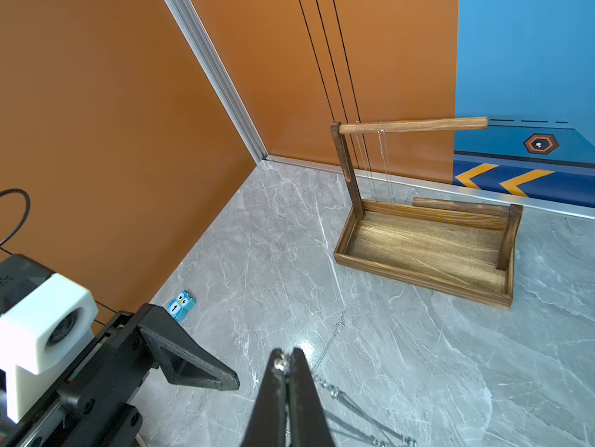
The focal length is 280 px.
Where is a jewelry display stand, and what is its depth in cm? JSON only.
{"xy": [426, 252], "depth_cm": 56.7}
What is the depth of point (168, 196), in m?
0.806
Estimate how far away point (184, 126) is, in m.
0.804
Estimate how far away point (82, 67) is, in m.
0.605
